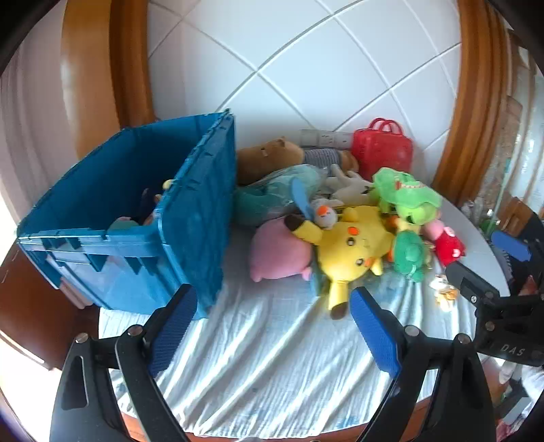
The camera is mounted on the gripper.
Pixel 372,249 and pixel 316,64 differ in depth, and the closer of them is pixel 372,249.
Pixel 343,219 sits 47.5 cm from the camera.
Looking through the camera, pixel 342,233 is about 44.4 cm away.
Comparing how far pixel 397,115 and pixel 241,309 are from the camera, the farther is pixel 397,115.
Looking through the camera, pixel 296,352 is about 37.2 cm away.
